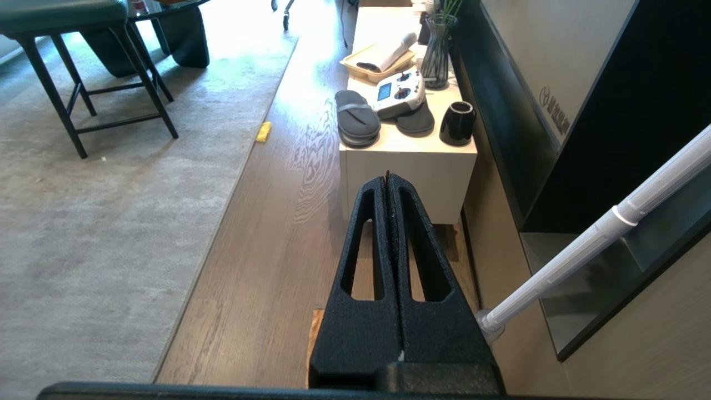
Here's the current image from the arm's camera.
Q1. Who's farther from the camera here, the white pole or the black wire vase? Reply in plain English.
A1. Of the white pole and the black wire vase, the one farther from the camera is the black wire vase.

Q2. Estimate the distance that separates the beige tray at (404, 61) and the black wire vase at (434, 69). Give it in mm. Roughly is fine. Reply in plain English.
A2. The distance from the beige tray at (404, 61) to the black wire vase at (434, 69) is 134 mm.

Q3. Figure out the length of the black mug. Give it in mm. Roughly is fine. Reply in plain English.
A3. Tip to tip, the black mug measures about 122 mm.

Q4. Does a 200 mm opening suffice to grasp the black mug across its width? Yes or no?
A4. Yes

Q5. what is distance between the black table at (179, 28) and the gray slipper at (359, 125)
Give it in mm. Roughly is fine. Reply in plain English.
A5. The distance of the black table at (179, 28) from the gray slipper at (359, 125) is about 1635 mm.

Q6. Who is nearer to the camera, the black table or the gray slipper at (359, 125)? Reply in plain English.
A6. The nearer to the camera, of the black table and the gray slipper at (359, 125), is the gray slipper.

